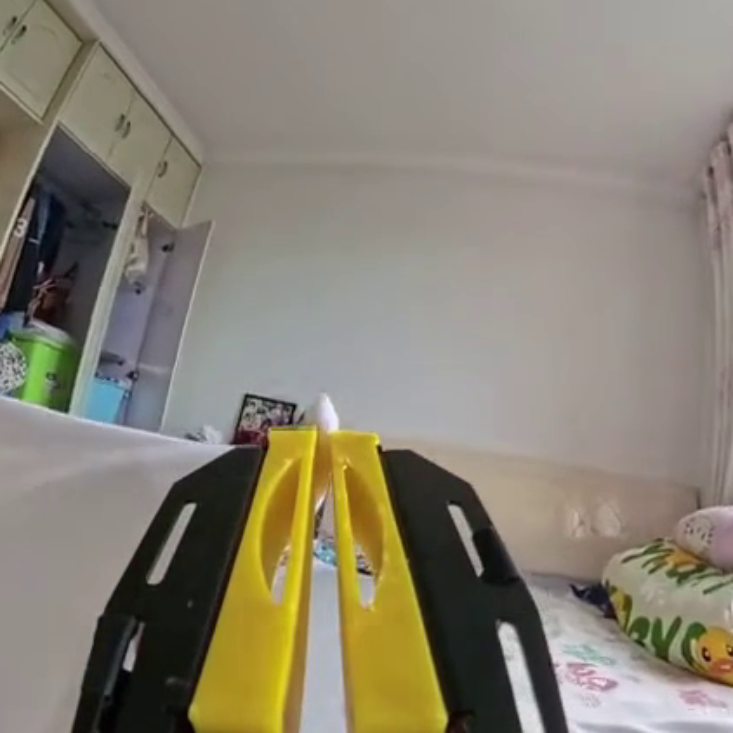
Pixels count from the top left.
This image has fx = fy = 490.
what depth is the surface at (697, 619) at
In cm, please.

132.9 cm

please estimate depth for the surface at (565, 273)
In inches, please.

140.8 in

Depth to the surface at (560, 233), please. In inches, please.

144.6 in

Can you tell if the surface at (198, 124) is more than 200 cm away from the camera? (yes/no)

Yes

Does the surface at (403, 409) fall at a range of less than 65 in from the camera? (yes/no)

No

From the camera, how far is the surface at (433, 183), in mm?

3965 mm

